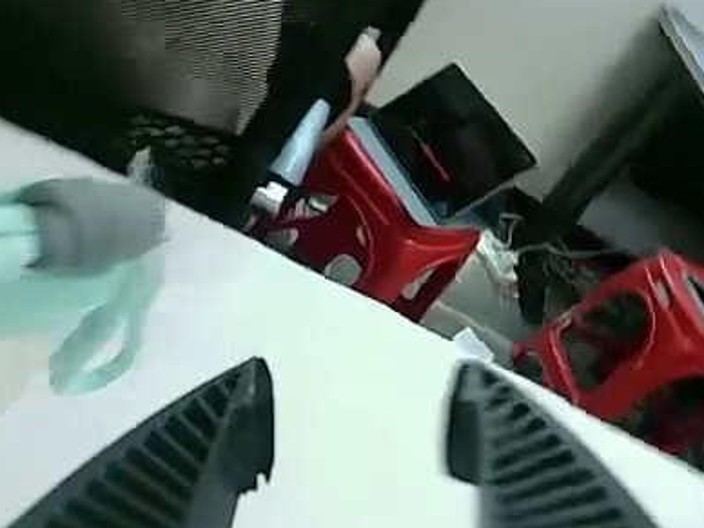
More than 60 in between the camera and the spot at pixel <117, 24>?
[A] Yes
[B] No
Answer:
B
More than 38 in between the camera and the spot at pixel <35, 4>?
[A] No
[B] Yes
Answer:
A
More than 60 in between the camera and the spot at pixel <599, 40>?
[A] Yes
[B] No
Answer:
A
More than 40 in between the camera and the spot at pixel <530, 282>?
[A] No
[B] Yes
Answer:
B
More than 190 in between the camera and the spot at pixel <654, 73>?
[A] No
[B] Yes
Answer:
A
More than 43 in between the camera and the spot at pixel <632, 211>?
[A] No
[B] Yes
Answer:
B
